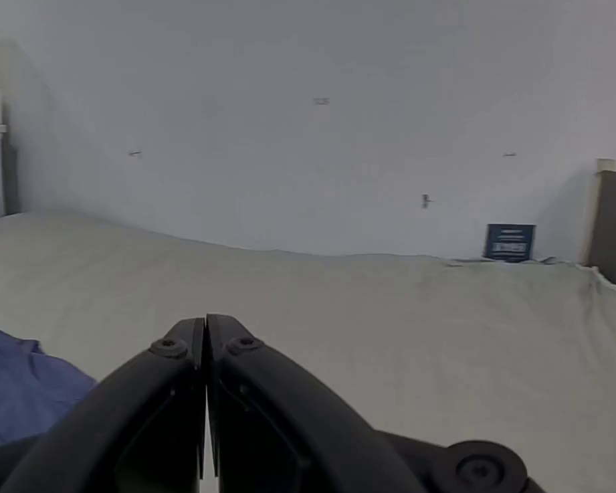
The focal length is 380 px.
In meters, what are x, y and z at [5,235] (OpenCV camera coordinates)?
(-0.905, 0.016, 0.907)

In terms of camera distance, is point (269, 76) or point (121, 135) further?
point (121, 135)

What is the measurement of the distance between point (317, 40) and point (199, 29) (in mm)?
393

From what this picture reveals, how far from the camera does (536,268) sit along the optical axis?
3.443 ft

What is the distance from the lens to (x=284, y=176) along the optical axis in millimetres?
1176

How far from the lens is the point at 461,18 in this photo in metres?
0.983

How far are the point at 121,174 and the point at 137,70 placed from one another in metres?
0.386

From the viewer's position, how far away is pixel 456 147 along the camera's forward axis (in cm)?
110.4

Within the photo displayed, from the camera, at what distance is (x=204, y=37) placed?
106.0cm

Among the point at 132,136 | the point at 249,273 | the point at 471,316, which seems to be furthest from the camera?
the point at 132,136

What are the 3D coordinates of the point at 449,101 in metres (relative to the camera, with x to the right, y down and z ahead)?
(0.448, -0.408, 1.064)

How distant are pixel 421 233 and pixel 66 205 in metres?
1.319

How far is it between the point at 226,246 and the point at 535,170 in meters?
1.015

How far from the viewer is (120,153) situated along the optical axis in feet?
3.962

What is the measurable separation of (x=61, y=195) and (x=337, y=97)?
113.0cm

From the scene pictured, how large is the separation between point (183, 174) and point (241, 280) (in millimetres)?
500

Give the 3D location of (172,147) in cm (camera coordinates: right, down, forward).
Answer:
(-44.9, -32.6, 118.2)

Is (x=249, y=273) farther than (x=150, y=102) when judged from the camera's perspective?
No

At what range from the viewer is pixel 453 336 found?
2.377 ft

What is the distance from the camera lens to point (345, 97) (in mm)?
1088

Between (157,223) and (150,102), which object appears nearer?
(150,102)

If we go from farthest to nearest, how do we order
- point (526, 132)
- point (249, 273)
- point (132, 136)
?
point (132, 136) → point (526, 132) → point (249, 273)

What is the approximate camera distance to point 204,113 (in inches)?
44.83
